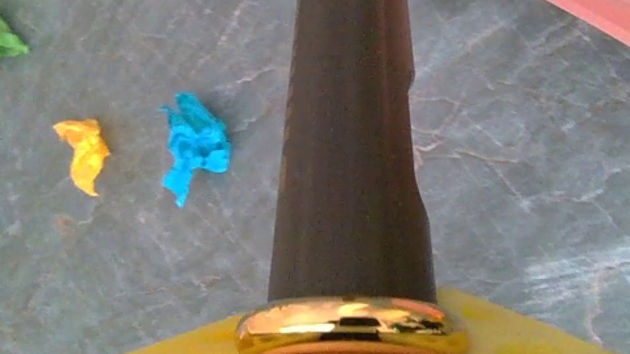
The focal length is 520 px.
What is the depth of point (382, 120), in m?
0.080
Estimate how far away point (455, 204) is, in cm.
24.5
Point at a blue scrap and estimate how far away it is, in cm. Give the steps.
Position in the image: (199, 145)
Edges: (170, 150), (230, 149)
Size in pixels = sqrt((230 - 170)^2 + (150 - 149)^2) = 60 px
Actual size: about 3.4 cm
Depth = focal length * actual size / size in pixels = 520 * 3.4 / 60 = 29.5 cm
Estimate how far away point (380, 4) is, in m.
0.094
